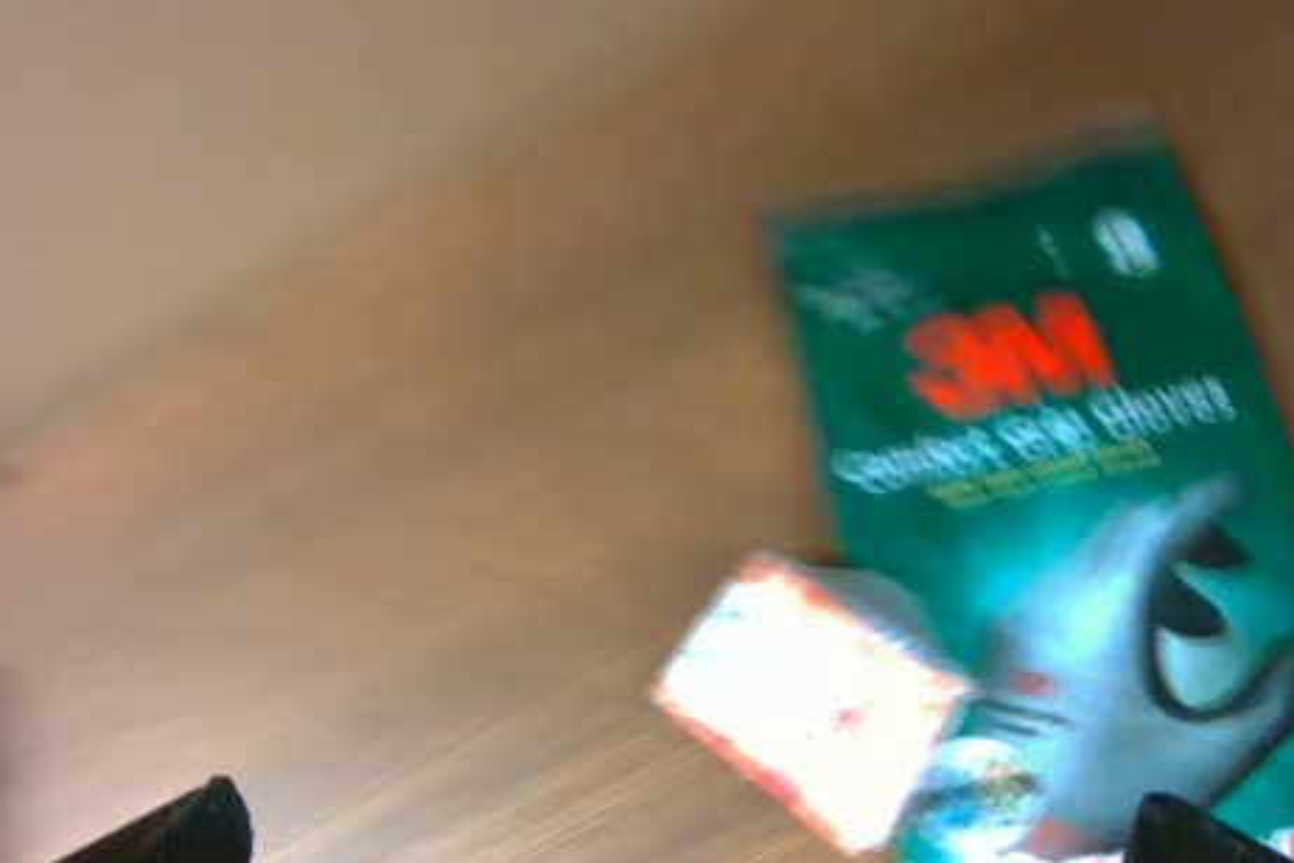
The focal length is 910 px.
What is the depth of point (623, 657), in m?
0.320
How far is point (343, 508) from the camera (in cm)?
36.7
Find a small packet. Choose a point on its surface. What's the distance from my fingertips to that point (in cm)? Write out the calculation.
Where the fingertips would meet: at (684, 835), depth: about 9.5 cm
Small packet: at (810, 685), depth: about 27.1 cm
Ahead = object depth - fingertip depth = 27.1 - 9.5 = 17.6 cm
Right of the fingertips: about 3.7 cm
Down from the fingertips: about 2.0 cm
Total distance = sqrt(ahead^2 + right^2 + down^2) = sqrt(17.6^2 + 3.7^2 + 2.0^2) = 18.1 cm
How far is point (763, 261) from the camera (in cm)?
36.6
